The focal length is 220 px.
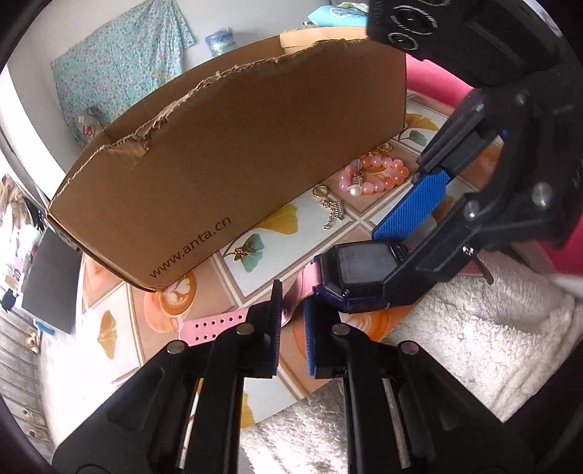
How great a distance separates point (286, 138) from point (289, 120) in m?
0.01

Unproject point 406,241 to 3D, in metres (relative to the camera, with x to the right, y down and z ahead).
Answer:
(0.078, 0.006, 0.140)

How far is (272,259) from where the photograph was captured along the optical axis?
0.522 ft

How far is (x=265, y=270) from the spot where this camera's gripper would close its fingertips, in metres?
0.03

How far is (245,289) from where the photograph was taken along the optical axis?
150 millimetres

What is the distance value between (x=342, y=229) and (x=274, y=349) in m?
0.10

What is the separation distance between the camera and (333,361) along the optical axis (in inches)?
2.71

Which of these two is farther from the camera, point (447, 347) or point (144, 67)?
point (144, 67)

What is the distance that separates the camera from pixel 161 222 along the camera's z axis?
0.12 metres

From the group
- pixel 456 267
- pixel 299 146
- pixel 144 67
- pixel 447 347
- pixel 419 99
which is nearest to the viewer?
pixel 456 267

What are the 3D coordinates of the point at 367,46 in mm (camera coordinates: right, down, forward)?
(55, -138, 117)

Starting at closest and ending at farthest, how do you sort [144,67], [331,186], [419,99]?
1. [331,186]
2. [419,99]
3. [144,67]

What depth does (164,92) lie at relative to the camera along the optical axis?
0.789 ft

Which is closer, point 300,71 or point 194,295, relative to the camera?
point 300,71

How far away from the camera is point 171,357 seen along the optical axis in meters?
0.06

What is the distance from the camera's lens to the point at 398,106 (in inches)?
6.97

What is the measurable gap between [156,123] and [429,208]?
0.509 feet

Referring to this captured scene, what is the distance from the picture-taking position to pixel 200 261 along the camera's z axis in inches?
6.52

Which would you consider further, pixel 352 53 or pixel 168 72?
pixel 168 72

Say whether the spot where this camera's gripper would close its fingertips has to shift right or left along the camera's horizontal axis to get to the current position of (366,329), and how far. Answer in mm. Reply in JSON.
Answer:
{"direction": "right", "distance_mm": 42}

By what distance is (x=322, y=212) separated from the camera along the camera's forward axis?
174 millimetres

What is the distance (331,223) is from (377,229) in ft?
0.14

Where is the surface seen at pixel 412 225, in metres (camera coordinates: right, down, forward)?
(0.071, -0.004, 0.119)

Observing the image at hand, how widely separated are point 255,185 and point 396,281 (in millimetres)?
108

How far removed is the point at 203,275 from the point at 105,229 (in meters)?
0.09

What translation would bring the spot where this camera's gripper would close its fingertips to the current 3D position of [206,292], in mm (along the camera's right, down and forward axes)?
(-64, 11, 25)

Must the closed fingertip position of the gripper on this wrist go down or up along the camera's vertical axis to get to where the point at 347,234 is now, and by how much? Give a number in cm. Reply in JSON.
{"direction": "up", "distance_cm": 3.3}
